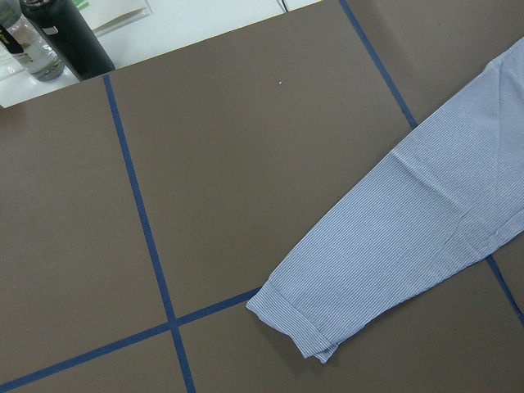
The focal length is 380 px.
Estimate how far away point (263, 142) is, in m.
0.550
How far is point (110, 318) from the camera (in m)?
0.483
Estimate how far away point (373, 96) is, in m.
0.563
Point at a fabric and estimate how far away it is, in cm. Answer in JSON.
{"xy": [440, 202], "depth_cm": 50.5}
